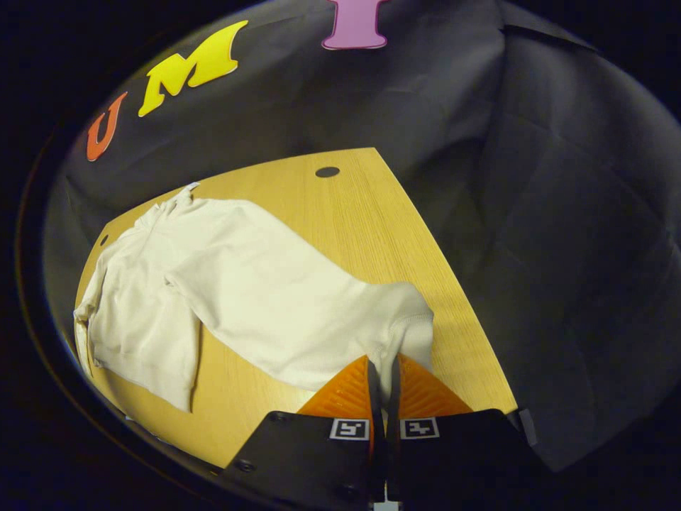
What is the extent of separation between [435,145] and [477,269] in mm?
485

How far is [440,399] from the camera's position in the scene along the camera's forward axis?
7.7cm

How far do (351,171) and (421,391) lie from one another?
0.505 m

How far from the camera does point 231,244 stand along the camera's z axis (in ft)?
1.118

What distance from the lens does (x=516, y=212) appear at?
454 mm

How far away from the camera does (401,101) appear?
470 mm

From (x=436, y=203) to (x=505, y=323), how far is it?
0.530 m

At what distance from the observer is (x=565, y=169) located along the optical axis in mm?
267

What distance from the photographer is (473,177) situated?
0.598 meters

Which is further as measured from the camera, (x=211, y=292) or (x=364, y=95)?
(x=364, y=95)

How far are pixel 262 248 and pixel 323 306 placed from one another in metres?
0.146

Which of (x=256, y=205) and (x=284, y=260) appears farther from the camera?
(x=256, y=205)

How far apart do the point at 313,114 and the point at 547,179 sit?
61.4 centimetres

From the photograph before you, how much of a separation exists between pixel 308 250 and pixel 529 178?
540mm

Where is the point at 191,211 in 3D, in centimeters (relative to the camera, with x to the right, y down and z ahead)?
(-35.2, -11.5, 43.6)

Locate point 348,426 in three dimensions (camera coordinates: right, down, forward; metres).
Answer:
(-0.001, 0.071, 0.061)

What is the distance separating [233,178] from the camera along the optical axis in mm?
554

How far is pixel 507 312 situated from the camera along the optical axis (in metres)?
0.536

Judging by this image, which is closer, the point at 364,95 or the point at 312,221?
the point at 312,221

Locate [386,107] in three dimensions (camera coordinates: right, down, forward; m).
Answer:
(0.102, -0.459, 0.490)

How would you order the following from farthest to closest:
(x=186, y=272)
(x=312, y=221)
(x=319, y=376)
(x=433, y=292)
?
(x=312, y=221), (x=186, y=272), (x=433, y=292), (x=319, y=376)

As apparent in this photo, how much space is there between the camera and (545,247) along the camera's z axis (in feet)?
1.246

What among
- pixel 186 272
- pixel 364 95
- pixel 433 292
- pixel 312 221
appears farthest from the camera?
pixel 364 95
